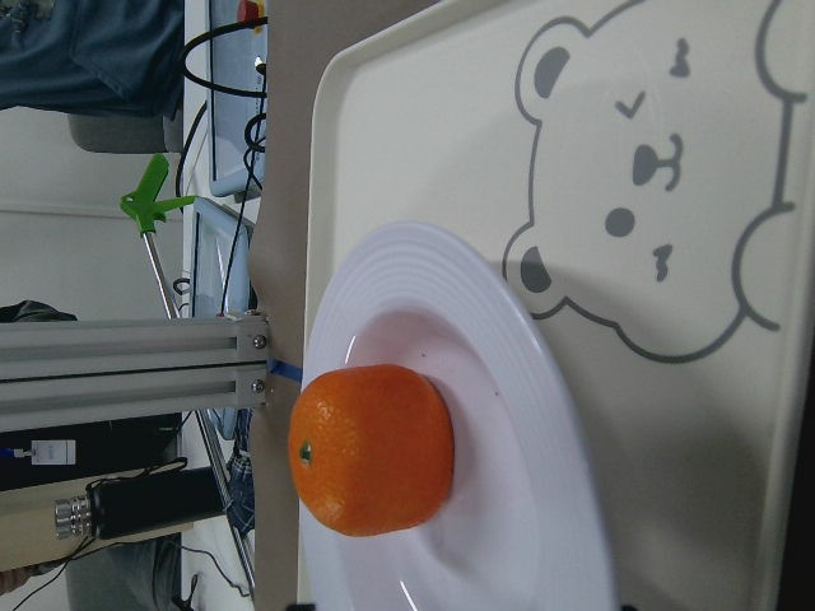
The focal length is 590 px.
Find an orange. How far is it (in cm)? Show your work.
Location: (372, 429)
Opposite edges: (362, 366), (380, 532)
Size in pixels = sqrt((380 - 362)^2 + (532 - 366)^2) = 167 px
Real size: about 6.3 cm
Depth = focal length * real size / size in pixels = 590 * 6.3 / 167 = 22.3 cm
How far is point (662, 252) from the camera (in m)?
0.170
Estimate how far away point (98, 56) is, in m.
1.134
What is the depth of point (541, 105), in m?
0.208
